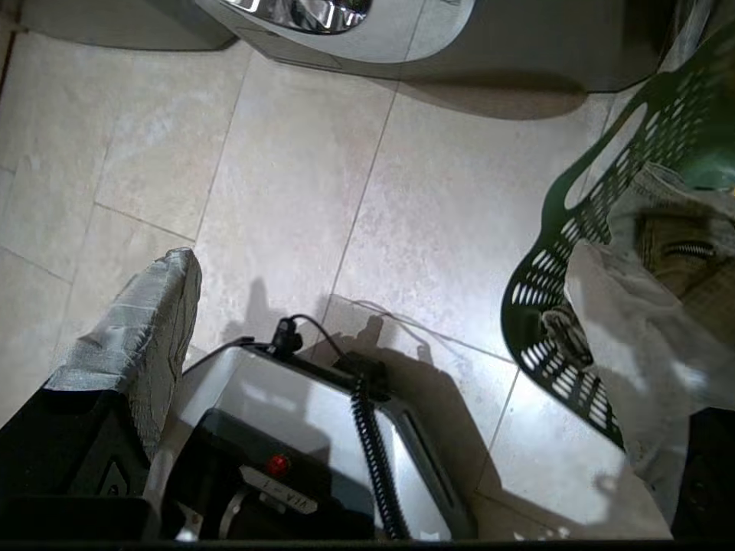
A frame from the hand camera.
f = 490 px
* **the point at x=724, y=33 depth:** 16.4 inches
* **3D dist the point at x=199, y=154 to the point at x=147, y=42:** 10.6 inches
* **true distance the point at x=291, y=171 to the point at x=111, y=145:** 20.4 inches
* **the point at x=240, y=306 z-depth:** 38.0 inches
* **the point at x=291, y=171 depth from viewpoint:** 36.9 inches
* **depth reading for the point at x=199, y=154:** 40.6 inches
